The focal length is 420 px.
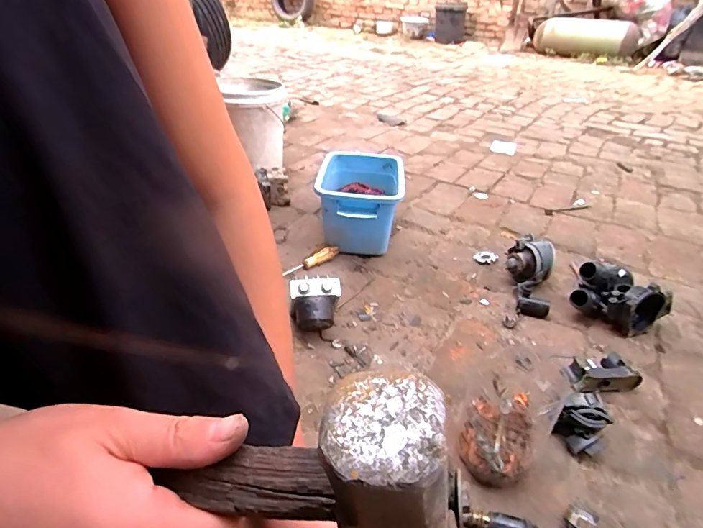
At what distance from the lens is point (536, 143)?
188.7cm

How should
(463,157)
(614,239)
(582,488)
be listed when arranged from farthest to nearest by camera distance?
(463,157)
(614,239)
(582,488)

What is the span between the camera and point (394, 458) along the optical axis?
127 millimetres

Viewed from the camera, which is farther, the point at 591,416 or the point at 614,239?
the point at 614,239

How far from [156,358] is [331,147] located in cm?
159.0

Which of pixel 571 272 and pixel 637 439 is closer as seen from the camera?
pixel 637 439

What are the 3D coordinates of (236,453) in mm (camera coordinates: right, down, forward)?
(-50, 82, 182)

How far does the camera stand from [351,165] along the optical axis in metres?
1.12

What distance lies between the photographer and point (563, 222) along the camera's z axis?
119.0cm

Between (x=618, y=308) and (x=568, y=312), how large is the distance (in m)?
0.09

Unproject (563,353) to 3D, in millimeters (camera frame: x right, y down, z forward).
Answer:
(368, 155, 730)

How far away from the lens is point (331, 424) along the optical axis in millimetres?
138

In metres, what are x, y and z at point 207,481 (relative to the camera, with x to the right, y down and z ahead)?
(-0.061, 0.092, 0.178)

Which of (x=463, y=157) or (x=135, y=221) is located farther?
(x=463, y=157)

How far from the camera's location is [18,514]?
0.15 meters

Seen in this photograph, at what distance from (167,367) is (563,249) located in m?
1.05

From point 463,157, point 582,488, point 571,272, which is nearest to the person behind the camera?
point 582,488

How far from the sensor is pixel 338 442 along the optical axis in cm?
13.3

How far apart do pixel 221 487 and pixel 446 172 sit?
1.46 meters

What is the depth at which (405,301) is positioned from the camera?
2.818 ft

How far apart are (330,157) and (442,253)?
0.38 meters

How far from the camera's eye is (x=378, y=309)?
82.9cm

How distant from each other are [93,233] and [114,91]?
6.0 centimetres
